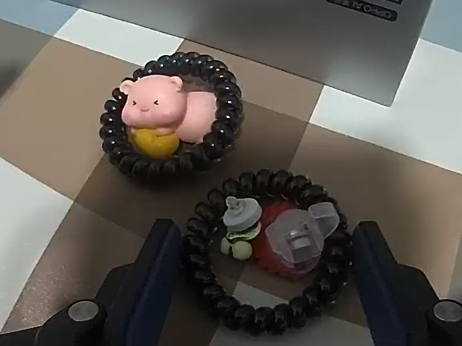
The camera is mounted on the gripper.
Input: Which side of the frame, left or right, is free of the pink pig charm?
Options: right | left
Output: right
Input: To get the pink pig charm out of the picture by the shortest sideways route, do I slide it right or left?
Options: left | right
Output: left
